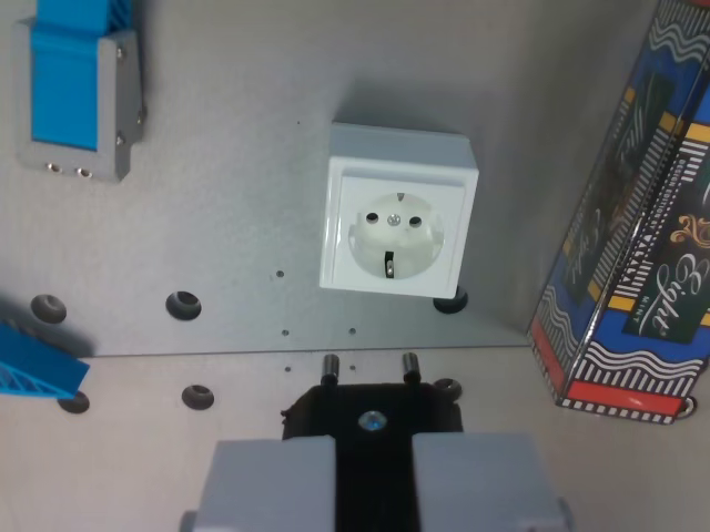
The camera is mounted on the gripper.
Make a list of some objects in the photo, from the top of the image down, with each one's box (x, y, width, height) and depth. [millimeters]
- blue plastic part: [31, 0, 101, 151]; 252 mm
- white power socket: [320, 123, 158, 175]; 286 mm
- blue plastic part: [0, 324, 89, 75]; 335 mm

